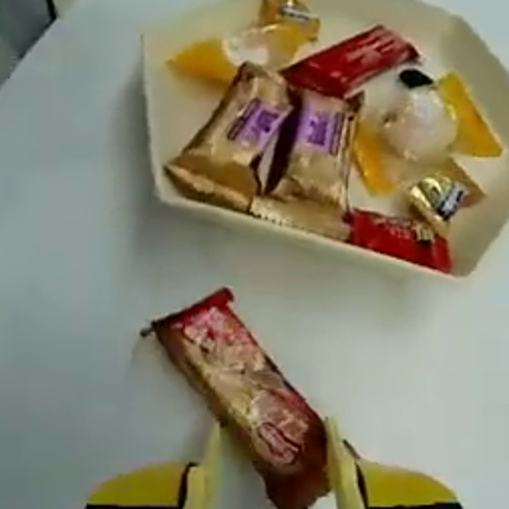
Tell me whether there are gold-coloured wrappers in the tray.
Yes, there are.
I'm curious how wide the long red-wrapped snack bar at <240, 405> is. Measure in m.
About 0.026 m.
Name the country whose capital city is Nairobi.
Kenya
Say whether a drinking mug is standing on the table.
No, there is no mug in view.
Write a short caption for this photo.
Gripper reaching for a wrapped snack near a tray of treats
